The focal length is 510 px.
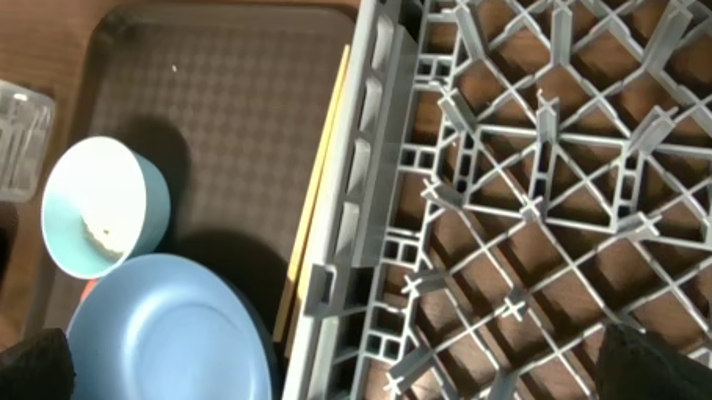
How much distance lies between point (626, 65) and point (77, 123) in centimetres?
48.5

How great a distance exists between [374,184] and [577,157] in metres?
0.132

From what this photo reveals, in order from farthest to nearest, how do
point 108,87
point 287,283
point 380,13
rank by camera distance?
point 108,87 > point 287,283 > point 380,13

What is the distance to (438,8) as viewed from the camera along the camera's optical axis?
379mm

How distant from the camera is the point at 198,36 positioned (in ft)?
1.507

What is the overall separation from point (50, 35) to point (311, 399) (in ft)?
1.580

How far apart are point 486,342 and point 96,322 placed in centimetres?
31.3

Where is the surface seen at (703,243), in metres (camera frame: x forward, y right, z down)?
(0.297, 0.199, 0.025)

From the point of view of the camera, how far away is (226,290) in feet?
1.206

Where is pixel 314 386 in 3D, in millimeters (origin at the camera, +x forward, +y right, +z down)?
(314, -26, 114)

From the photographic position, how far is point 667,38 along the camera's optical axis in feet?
0.879

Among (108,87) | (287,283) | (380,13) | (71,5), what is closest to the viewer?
(380,13)

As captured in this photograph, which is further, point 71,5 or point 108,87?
point 71,5

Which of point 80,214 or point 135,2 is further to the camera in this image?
point 135,2

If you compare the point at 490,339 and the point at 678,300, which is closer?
the point at 678,300

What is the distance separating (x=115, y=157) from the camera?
44.6cm

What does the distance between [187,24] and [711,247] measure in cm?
44.2

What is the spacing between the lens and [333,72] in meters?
0.405

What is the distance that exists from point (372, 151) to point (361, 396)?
17.5 centimetres

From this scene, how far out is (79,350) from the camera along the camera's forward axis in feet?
1.367

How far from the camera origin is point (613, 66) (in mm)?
331

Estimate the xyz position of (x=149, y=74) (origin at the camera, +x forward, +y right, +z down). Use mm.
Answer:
(474, -197, -120)

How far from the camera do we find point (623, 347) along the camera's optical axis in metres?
0.086
